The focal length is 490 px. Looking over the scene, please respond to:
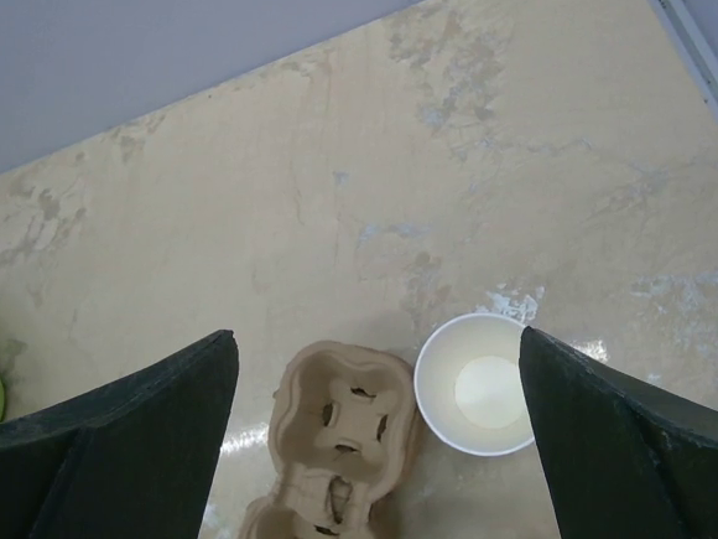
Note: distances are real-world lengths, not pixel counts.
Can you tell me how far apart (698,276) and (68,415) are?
438mm

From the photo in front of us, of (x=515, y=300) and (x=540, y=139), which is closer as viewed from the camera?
(x=515, y=300)

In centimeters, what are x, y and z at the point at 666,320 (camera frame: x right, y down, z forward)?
(24.6, 4.1, 37.5)

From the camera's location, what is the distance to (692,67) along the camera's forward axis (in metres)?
0.435

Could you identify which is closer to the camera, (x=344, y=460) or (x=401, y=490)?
(x=344, y=460)

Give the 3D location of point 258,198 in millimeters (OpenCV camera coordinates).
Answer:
(-107, -75, 525)

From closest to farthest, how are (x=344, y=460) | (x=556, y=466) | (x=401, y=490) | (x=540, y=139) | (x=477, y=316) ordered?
(x=556, y=466)
(x=477, y=316)
(x=344, y=460)
(x=401, y=490)
(x=540, y=139)

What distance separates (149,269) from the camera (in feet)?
1.771

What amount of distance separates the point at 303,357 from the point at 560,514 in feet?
0.887

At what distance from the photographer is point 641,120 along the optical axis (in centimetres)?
42.9

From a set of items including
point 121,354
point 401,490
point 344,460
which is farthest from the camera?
point 121,354

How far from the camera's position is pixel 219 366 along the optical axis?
13.4cm

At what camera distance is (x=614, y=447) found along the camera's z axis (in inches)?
3.35

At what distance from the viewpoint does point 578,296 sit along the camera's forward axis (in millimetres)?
400

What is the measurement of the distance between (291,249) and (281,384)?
16.9cm

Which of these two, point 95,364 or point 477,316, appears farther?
point 95,364

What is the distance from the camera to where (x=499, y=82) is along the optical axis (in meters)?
0.483

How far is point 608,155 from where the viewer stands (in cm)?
42.9

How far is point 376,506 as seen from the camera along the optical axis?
1.102 feet

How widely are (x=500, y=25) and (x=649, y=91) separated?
0.536ft

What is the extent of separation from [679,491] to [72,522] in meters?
0.088

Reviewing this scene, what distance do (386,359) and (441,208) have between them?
0.577 feet

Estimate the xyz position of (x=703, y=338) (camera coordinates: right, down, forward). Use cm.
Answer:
(26.9, 5.4, 36.3)
